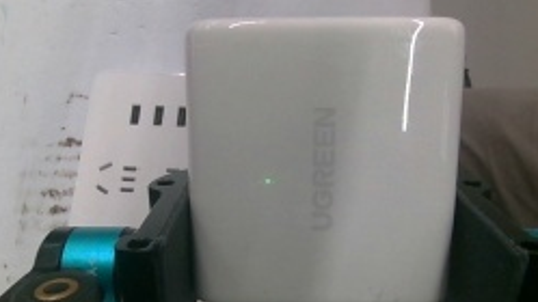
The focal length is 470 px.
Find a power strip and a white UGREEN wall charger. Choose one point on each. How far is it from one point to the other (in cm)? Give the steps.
Power strip: at (132, 143), depth ≈ 27.3 cm
White UGREEN wall charger: at (325, 95), depth ≈ 8.4 cm
Gap in the image plane ≈ 9.2 cm
Depth gap = 27.3 - 8.4 = 18.9 cm
Total distance = √(gap in the image plane² + depth gap²) = √(9.2² + 18.9²) = 21.0 cm
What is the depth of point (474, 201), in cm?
8.9
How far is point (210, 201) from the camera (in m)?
0.090
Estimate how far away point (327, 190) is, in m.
0.088
